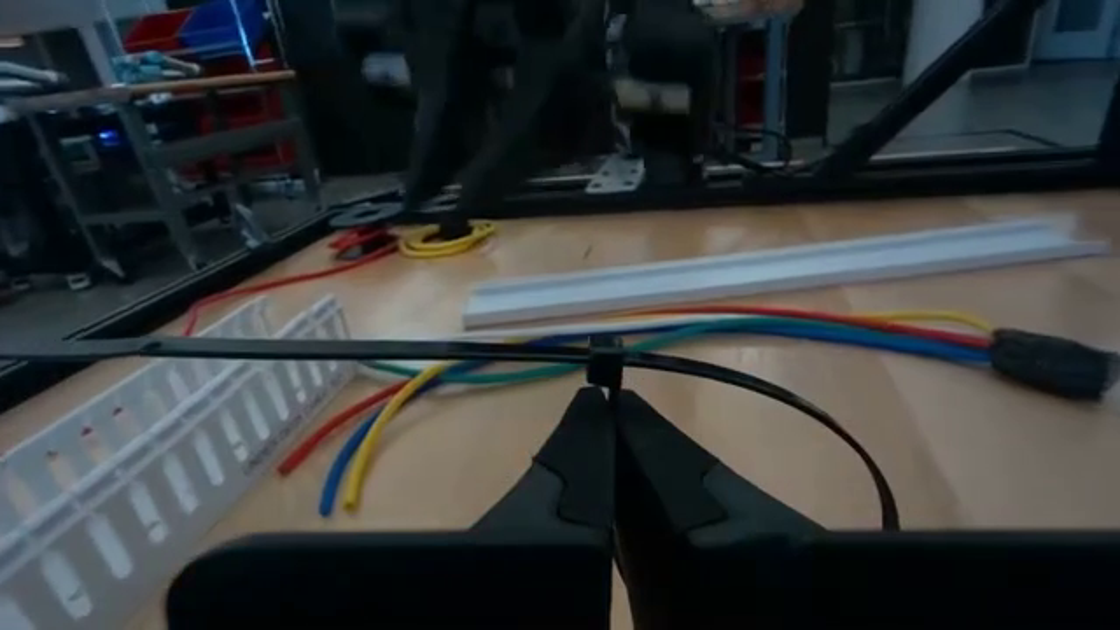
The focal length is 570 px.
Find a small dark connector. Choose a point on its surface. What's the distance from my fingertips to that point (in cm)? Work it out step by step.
Where the fingertips would meet: at (616, 419), depth ≈ 11.0 cm
Small dark connector: at (1052, 364), depth ≈ 23.0 cm
Forward = object depth - fingertip depth = 23.0 - 11.0 = 12.0 cm
Right of the fingertips ≈ 19.1 cm
Down from the fingertips ≈ -0.1 cm
Total distance = √(forward² + right² + down²) = √(12.0² + 19.1² + (-0.1)²) = 22.6 cm
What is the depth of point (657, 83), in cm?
25.7
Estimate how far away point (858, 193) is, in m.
0.492
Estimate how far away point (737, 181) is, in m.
0.524
